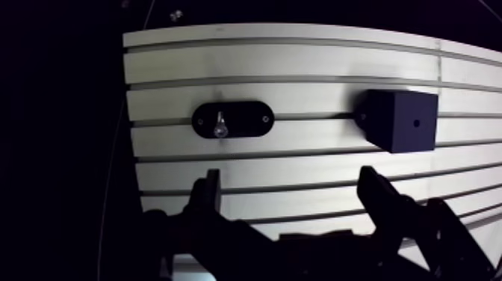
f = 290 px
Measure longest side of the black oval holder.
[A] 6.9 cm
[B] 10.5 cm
[B]
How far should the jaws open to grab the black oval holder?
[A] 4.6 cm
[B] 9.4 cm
[A]
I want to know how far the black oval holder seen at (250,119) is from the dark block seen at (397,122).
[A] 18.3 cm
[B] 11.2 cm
[A]
